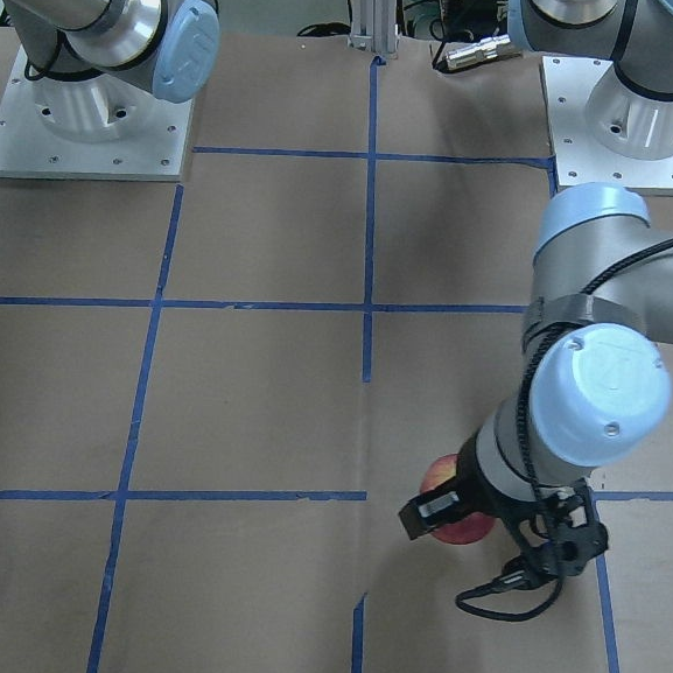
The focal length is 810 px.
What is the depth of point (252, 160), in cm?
108.2
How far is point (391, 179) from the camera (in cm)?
108.0
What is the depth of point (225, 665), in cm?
76.6
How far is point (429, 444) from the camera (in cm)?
89.0
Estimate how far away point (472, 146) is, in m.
1.106
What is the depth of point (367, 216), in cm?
103.6
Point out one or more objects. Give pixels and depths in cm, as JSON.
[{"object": "metal base plate image-left", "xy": [16, 140], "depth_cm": 106.3}, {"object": "black power adapter", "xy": [468, 0], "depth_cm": 224.1}, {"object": "silver cable connector", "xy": [465, 55], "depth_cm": 117.0}]
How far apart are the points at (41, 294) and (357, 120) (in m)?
0.470
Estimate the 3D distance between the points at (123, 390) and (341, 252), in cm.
30.3
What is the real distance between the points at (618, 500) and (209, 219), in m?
0.606
